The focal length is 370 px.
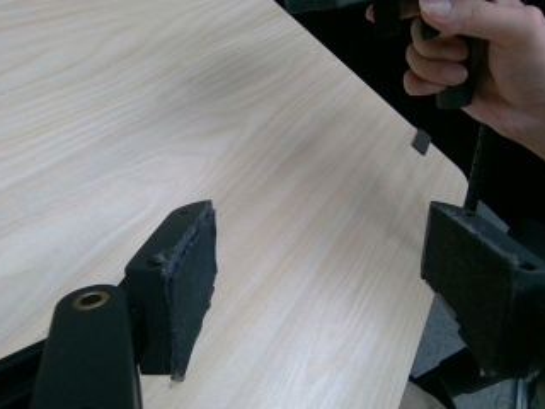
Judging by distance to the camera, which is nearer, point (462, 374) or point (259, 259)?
point (259, 259)

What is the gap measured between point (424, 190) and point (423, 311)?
0.149m

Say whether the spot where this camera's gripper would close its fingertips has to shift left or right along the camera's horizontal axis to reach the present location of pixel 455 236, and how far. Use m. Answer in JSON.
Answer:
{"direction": "right", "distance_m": 0.029}

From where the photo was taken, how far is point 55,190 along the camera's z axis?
238mm

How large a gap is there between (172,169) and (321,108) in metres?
0.194

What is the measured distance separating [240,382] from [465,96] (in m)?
0.246

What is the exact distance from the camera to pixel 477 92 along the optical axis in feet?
0.859

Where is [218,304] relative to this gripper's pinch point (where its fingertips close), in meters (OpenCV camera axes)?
(-0.050, 0.058, 0.132)

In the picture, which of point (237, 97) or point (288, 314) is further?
point (237, 97)

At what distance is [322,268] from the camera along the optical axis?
0.295m

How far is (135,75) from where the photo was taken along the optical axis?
1.028ft

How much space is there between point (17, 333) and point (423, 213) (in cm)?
35.3

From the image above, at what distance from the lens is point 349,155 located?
1.255 ft

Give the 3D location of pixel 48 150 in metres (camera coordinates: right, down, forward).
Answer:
(-0.147, -0.035, 0.249)

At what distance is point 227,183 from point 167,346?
0.231 metres

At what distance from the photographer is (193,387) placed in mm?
213

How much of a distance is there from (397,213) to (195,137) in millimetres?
210

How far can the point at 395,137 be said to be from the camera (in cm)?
44.0

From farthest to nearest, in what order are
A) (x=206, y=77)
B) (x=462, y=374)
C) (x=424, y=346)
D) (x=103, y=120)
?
(x=424, y=346) > (x=462, y=374) > (x=206, y=77) > (x=103, y=120)

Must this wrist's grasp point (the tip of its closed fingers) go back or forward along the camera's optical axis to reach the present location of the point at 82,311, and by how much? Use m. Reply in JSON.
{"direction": "back", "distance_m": 0.049}

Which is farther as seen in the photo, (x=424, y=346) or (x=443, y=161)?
(x=424, y=346)

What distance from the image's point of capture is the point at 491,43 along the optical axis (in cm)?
22.4

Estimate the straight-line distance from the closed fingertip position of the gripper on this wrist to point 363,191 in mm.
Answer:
262

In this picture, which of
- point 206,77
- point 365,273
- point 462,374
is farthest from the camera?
point 462,374

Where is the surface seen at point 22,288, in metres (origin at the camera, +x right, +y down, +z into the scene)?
(-0.134, 0.045, 0.204)

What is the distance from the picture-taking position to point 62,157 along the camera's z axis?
0.250 meters

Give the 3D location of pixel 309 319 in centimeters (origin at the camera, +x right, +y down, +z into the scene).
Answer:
(2.7, 8.3, 26.7)
